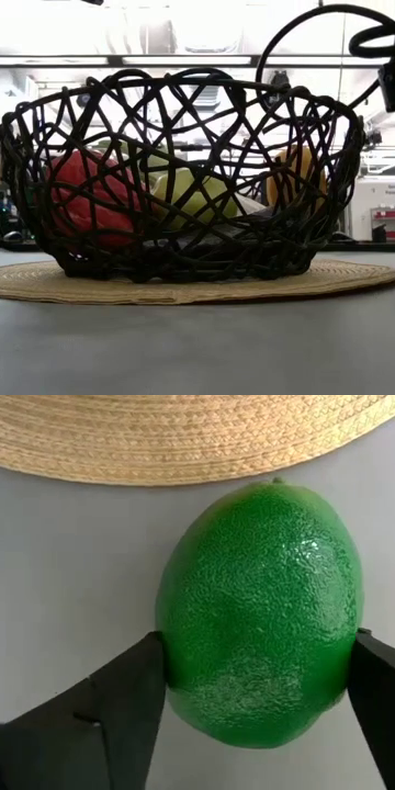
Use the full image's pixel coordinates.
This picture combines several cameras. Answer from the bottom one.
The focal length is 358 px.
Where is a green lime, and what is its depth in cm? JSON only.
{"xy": [260, 616], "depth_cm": 8.8}
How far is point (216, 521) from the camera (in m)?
0.093
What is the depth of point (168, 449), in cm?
13.3
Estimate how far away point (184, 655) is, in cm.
9.4
